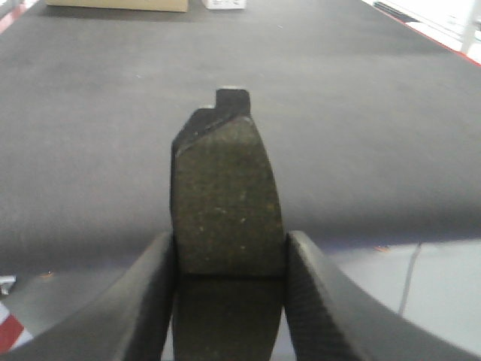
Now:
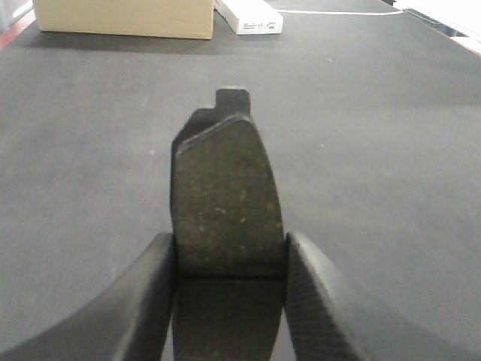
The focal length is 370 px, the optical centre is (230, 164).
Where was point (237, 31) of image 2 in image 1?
[208, 6]
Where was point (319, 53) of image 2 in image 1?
[273, 22]
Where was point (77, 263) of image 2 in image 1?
[91, 130]
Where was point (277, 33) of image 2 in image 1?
[241, 8]
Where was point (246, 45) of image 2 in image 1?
[215, 17]
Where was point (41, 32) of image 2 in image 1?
[47, 6]
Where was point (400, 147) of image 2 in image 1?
[319, 78]
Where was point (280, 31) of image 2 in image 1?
[244, 6]
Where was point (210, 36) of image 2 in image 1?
[186, 9]
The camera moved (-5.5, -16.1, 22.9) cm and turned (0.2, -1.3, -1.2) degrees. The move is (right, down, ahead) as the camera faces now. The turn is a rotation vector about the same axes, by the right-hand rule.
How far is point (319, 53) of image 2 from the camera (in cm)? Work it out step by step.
Match in image 1: (273, 22)
Lens distortion: small
Corrected for the turn = (273, 22) rotated by (-0.2, 1.3, 1.2) degrees = (284, 24)
Shift in x = 284 − 319 = -35 px
Pixels from centre = 284 − 230 = 54 px
Depth = (focal length × move right − pixels from centre × move ahead) / shift = (370 × (-5.5) − 54 × 22.9) / (-35) = (-2035 − 1236.6) / (-35) = -3271.6 / (-35) = 93.5 cm
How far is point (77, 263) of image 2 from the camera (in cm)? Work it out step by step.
Match in image 1: (91, 130)
Lens distortion: small
Corrected for the turn = (91, 130) rotated by (-0.2, 1.3, 1.2) degrees = (101, 129)
Shift in y = 129 − 263 = -134 px
Pixels from centre = 129 − 164 = -35 px
Depth = (focal length × move down − pixels from centre × move ahead) / shift = (370 × (-16.1) − (-35) × 22.9) / (-134) = (-5957 − (-801.5)) / (-134) = -5155.5 / (-134) = 38.5 cm
